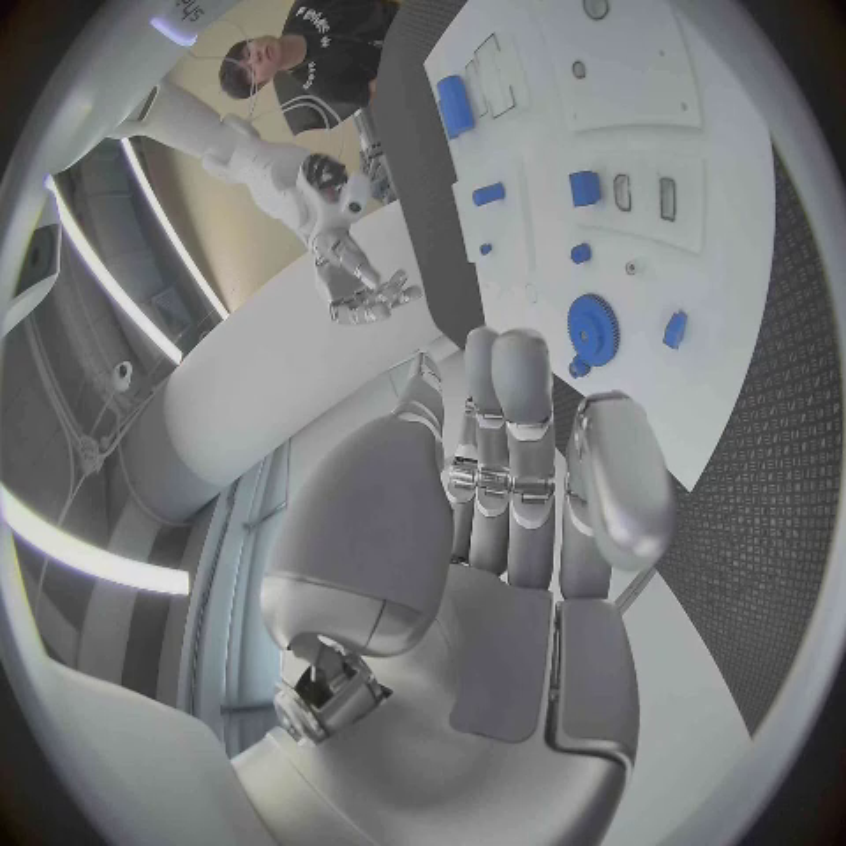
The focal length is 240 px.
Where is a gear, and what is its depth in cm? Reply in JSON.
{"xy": [591, 325], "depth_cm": 19.3}
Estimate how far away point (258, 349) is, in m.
1.017
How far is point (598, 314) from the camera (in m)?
0.184
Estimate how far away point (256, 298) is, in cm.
95.1
